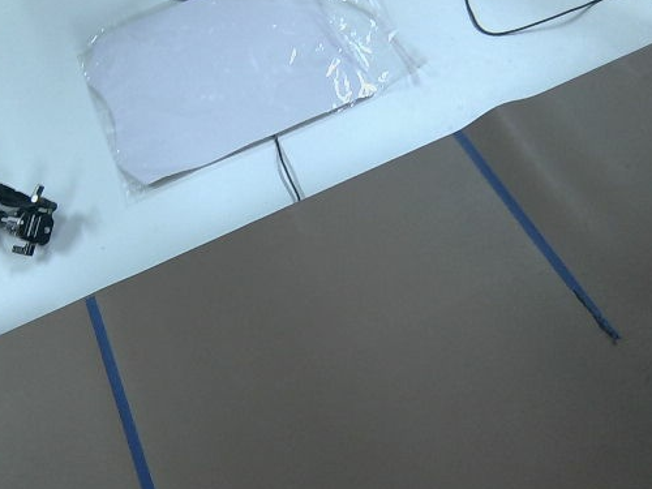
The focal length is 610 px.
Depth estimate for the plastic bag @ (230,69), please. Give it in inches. 32.9 in.
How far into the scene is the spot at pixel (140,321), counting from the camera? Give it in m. 0.555 m.
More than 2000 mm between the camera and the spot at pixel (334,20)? No.
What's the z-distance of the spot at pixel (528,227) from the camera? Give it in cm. 57.9 cm.
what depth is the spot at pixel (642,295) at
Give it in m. 0.539 m.
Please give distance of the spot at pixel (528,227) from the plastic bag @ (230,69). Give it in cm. 46.8 cm.
